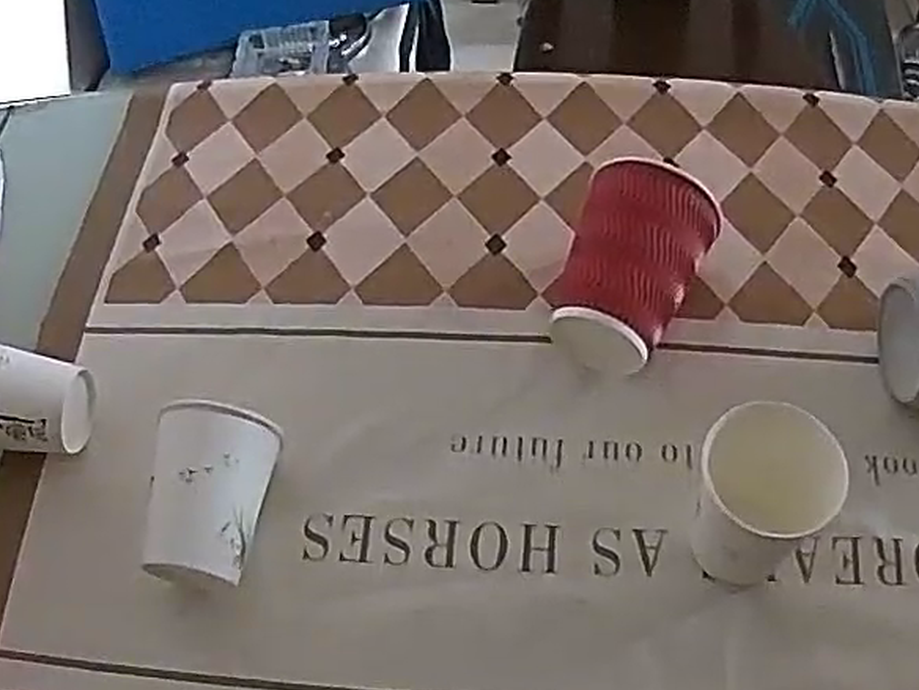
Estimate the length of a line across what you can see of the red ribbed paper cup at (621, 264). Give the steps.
Real size ≈ 7.5 cm
Edge pixels: (572, 239), (685, 297)
Size in the image = √((685 − 572)² + (297 − 239)²) = 127 px
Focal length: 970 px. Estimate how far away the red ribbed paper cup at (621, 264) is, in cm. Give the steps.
Depth = focal length × real size / size in the image = 970 × 7.5 / 127 = 57.3 cm
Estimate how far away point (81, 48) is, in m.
1.174
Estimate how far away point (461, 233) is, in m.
0.649
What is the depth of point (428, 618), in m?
0.522
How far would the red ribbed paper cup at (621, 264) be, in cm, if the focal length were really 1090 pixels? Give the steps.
Depth = focal length × real size / size in the image = 1090 × 7.5 / 127 = 64.4 cm
